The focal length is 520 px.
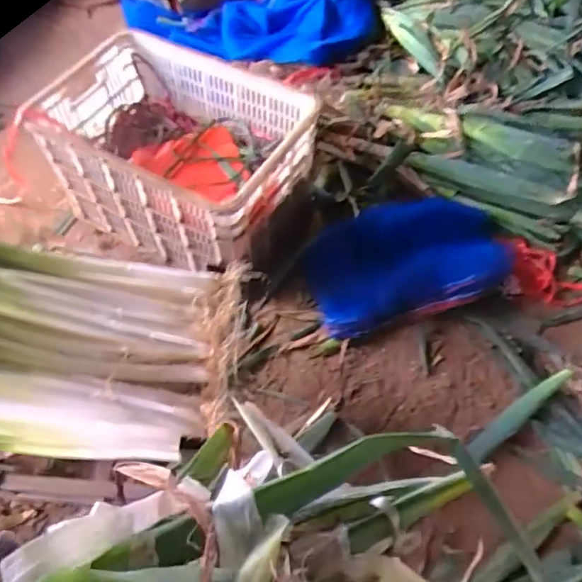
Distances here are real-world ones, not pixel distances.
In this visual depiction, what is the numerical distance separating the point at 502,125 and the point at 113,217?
0.915m

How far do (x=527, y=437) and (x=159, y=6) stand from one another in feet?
5.311

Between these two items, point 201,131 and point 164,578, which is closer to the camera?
point 164,578

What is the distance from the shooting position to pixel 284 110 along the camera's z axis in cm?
109.6

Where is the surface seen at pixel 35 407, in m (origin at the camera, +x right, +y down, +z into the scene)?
(-0.308, 0.141, 0.621)

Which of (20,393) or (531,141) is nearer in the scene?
(20,393)

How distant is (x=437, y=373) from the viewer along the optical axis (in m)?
1.014

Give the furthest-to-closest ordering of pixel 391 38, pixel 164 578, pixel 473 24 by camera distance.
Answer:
pixel 391 38
pixel 473 24
pixel 164 578

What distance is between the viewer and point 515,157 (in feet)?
3.741

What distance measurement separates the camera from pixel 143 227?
110.4cm

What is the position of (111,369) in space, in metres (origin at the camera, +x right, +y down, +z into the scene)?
(-0.237, 0.104, 0.685)

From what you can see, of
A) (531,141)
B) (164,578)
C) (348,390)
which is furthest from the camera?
(531,141)

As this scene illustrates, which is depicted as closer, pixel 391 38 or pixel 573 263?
pixel 573 263

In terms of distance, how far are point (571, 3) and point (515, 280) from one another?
731 millimetres

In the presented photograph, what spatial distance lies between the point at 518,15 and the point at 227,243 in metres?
0.941

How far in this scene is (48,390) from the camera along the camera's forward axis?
608 millimetres

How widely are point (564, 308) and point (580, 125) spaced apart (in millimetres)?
432

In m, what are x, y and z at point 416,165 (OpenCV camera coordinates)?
(0.299, -0.299, 1.238)

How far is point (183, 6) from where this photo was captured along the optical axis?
1590 mm

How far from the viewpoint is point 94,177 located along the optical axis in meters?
1.061

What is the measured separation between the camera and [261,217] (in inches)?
41.67

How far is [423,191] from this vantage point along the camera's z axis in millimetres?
1242

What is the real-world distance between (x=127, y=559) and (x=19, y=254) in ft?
1.720
